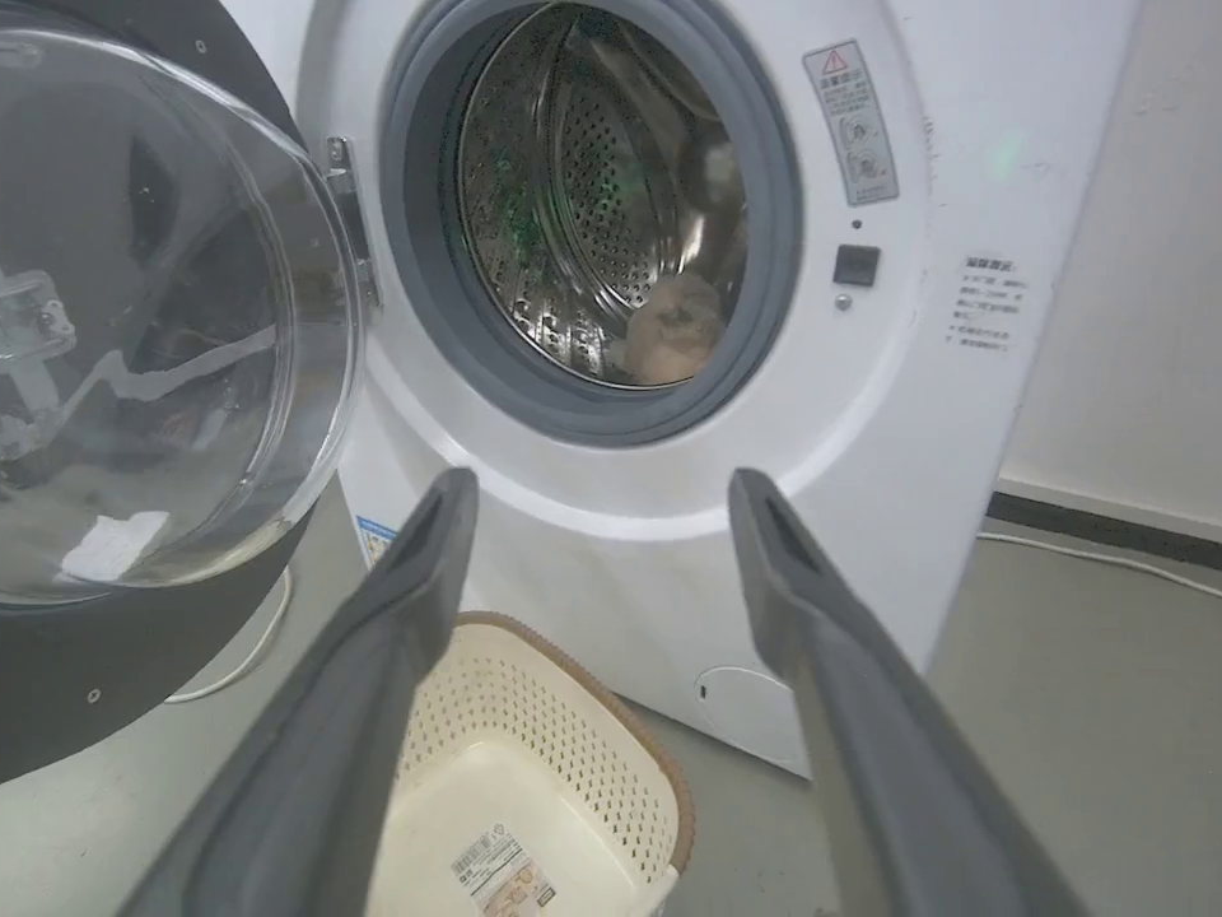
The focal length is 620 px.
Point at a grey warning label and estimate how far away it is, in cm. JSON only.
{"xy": [849, 122], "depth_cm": 32.1}
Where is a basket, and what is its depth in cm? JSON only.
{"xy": [592, 763], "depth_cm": 54.2}
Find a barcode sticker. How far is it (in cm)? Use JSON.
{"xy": [504, 871], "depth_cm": 52.6}
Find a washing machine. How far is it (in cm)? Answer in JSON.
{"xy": [668, 549], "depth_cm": 50.6}
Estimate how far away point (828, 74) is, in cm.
31.6
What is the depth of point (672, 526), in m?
0.50
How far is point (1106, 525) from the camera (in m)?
0.82
